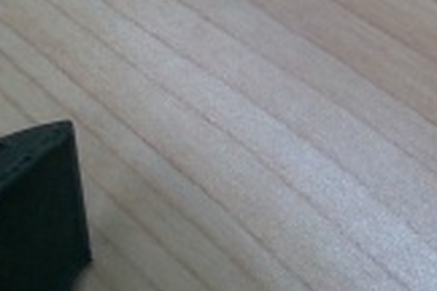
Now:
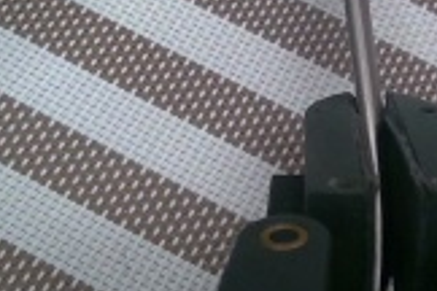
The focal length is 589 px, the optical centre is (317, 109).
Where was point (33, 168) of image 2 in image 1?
out of view
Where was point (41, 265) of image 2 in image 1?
out of view
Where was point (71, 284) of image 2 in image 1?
out of view
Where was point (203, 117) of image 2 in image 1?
out of view
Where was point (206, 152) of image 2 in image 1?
out of view
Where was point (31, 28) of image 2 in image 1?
out of view
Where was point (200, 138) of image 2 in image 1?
out of view
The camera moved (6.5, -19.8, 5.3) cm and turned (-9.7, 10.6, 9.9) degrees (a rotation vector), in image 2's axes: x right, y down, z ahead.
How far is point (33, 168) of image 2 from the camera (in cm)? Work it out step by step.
Same point in image 1: out of view, so can't triangulate
Depth ~ 10.8 cm
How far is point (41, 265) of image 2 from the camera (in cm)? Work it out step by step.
Same point in image 1: out of view, so can't triangulate
Depth ~ 10.3 cm
